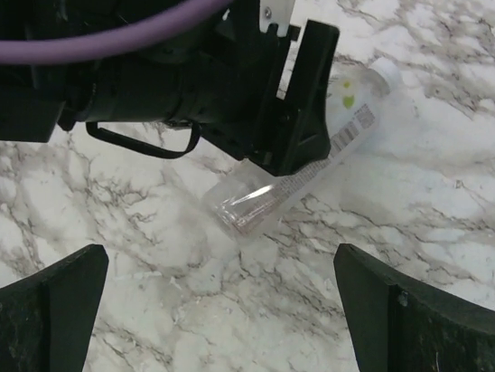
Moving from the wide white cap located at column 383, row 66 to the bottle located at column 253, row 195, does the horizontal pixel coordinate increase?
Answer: no
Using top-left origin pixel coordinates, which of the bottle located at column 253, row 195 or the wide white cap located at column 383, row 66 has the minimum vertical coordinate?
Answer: the wide white cap
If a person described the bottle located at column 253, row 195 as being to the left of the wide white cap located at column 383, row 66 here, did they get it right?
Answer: yes
